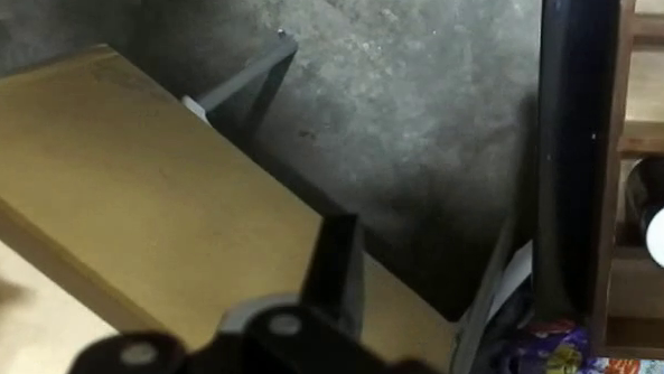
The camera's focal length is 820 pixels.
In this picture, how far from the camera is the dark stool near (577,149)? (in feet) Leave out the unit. 1.8
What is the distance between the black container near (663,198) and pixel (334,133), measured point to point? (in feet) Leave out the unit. 2.9
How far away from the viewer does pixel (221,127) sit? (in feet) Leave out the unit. 4.5
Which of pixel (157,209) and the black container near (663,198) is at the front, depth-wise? black container near (663,198)
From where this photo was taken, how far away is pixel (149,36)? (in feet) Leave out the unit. 4.4
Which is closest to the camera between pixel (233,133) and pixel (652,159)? pixel (652,159)
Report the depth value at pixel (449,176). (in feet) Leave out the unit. 4.3
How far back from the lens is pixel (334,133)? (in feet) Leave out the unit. 4.3
